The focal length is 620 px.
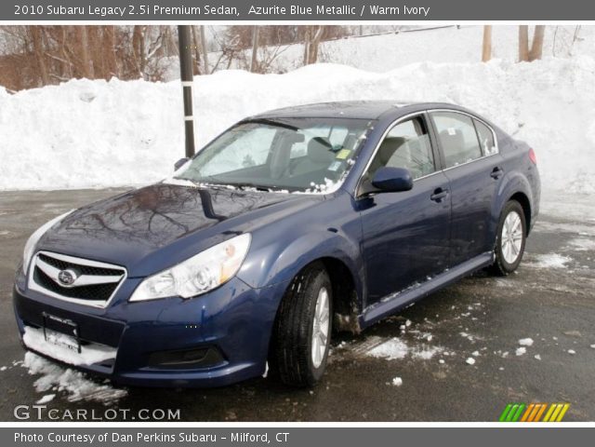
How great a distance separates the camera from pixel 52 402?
340 centimetres

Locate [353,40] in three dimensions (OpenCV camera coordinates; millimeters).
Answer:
(3609, -11721, 40031)

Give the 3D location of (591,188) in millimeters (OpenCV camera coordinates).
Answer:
(4974, -589, 10547)

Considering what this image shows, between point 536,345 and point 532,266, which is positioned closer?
point 536,345

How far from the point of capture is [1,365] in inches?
154

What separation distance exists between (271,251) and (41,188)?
10.4 metres

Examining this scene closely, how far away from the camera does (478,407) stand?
131 inches

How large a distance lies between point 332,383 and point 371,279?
0.68m

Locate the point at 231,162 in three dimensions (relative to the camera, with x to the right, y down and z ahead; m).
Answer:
(-0.49, -0.45, 4.64)

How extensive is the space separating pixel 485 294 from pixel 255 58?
25993mm

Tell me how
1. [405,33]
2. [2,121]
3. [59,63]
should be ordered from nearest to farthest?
[2,121], [59,63], [405,33]

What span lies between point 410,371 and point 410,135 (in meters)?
1.70

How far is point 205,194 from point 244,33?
103ft

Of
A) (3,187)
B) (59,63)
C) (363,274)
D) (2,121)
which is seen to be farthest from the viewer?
(59,63)

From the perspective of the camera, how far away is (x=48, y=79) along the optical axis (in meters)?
23.8

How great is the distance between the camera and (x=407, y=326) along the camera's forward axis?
446 cm

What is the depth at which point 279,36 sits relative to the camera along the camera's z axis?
1385 inches

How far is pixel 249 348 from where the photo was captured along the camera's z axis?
10.2ft

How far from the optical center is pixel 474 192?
4883 mm

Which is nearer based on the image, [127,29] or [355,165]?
[355,165]

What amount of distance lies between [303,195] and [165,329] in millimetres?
1287

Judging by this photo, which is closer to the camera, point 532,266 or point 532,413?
point 532,413

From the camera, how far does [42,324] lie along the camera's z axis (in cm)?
326
